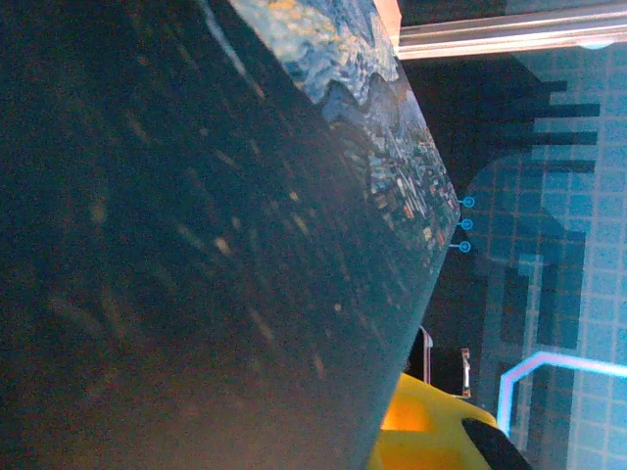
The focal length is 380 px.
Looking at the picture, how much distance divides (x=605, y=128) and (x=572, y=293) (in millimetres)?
250

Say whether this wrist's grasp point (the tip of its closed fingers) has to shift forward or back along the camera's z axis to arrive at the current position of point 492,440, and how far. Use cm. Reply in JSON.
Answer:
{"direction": "back", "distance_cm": 3.7}

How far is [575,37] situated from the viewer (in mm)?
569

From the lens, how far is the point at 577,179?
57.0 centimetres

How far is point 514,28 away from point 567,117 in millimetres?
160

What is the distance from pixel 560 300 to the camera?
1.860ft

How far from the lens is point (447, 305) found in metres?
0.625

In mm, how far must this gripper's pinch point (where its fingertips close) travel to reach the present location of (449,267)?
580

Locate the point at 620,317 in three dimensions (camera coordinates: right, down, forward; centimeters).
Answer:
(43.8, 11.9, 53.8)

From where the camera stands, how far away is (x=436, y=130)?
2.141 ft

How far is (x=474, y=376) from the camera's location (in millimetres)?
602

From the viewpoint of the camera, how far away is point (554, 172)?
58.1 cm

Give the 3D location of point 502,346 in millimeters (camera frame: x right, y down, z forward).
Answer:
(294, 174, 591)

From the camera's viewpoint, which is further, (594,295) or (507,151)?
(507,151)

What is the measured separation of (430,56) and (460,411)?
2.311 feet

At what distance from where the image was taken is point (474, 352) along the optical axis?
1.984ft

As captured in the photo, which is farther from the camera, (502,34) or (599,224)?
(502,34)

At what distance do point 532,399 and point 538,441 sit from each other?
59 mm

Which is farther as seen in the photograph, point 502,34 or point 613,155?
point 502,34

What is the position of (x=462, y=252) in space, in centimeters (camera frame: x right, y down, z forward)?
(24.4, 2.9, 62.3)

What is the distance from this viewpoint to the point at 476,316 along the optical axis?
0.608 metres

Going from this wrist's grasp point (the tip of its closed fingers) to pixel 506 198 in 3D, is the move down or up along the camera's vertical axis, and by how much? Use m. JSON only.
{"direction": "up", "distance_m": 0.092}

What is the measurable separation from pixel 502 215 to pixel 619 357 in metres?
0.254

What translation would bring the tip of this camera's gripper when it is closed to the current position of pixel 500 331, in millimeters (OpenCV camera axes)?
(291, 118, 500)

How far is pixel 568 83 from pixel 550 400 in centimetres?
48.3
